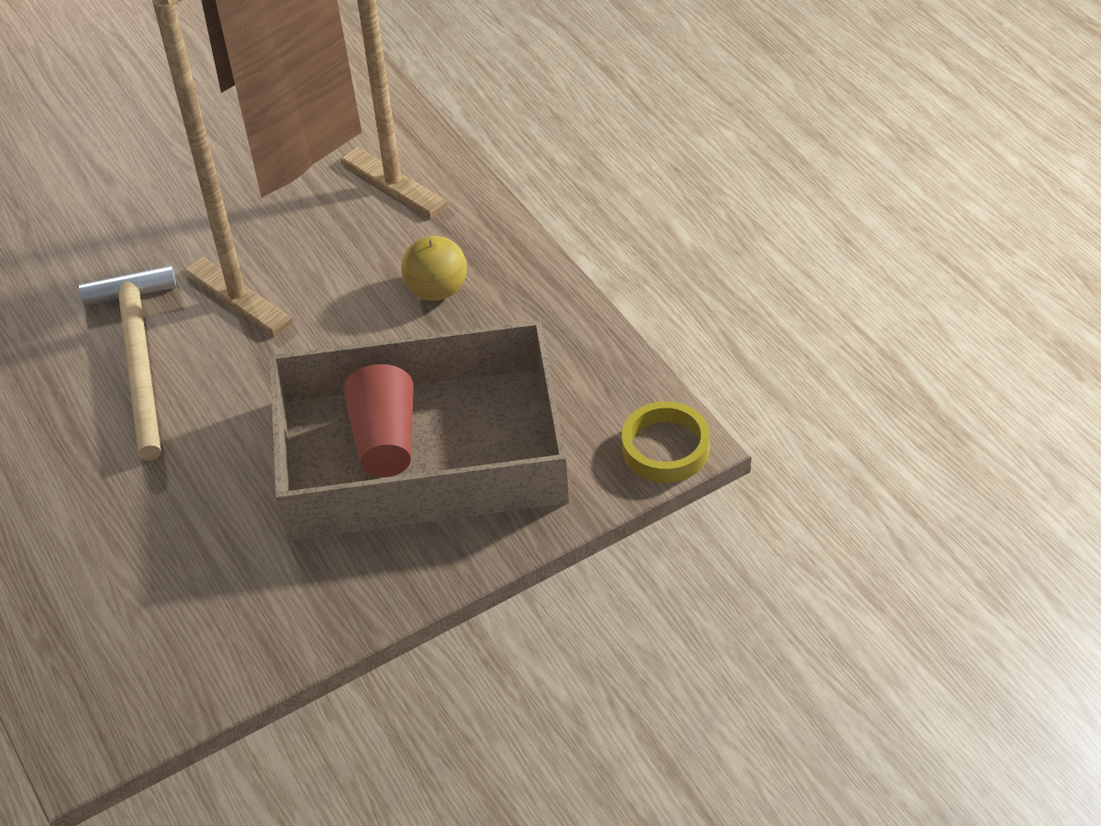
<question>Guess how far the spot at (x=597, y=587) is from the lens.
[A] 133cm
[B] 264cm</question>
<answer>B</answer>
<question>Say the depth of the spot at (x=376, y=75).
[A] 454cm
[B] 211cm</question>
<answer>B</answer>
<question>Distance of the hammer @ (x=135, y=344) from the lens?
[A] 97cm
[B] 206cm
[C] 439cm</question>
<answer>B</answer>
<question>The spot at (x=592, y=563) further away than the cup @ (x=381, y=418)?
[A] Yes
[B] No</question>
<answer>A</answer>
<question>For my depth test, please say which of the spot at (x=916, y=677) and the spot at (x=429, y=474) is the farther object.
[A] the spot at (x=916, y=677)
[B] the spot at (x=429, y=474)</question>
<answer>A</answer>
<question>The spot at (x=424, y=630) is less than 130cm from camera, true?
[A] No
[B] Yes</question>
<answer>A</answer>
